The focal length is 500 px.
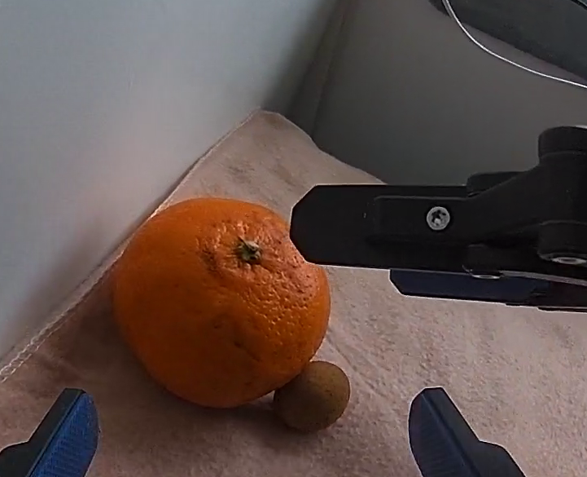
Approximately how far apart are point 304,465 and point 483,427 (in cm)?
9.2

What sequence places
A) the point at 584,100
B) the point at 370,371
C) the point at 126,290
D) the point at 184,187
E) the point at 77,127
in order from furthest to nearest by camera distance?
the point at 584,100 > the point at 184,187 > the point at 370,371 > the point at 126,290 > the point at 77,127

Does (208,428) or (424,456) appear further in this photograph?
(208,428)

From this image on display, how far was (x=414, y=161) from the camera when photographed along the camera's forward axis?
1.502 feet

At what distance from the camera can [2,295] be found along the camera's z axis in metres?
0.120

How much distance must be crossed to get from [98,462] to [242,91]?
20.7 centimetres

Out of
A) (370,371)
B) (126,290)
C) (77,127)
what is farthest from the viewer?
(370,371)

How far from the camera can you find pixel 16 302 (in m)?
0.131

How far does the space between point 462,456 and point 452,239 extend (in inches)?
1.65

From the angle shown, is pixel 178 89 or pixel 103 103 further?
pixel 178 89

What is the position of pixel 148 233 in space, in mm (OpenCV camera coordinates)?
(-46, -2, 155)

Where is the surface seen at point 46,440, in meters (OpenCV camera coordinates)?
(-0.047, 0.039, 0.083)

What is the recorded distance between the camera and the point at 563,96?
382 millimetres

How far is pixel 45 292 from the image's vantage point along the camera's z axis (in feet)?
0.488

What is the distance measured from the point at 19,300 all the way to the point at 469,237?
0.122 meters

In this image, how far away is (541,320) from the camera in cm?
28.3

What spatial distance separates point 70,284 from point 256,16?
0.147m

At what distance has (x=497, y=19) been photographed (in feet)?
1.218

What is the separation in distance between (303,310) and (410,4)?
343mm

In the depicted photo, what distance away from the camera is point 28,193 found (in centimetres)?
11.2

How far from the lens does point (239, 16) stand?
0.198m

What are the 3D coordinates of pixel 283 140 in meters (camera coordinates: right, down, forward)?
(-0.006, -0.062, 0.313)

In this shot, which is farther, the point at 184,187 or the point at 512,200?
the point at 184,187
